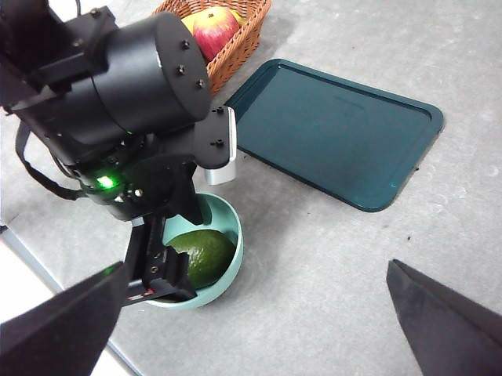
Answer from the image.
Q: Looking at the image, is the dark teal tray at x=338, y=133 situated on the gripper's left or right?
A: right
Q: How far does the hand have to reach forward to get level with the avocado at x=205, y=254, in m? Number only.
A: 0.179
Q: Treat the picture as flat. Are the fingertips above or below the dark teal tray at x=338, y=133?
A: below
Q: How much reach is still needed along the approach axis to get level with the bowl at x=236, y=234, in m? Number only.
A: 0.216
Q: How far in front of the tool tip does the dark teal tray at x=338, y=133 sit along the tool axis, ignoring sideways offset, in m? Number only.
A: 0.329
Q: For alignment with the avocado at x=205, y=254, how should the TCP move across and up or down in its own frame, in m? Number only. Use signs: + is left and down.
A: +0.049, +0.105
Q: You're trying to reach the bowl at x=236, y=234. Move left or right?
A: left
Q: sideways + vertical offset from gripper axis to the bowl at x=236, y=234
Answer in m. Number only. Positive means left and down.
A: +0.022, +0.105
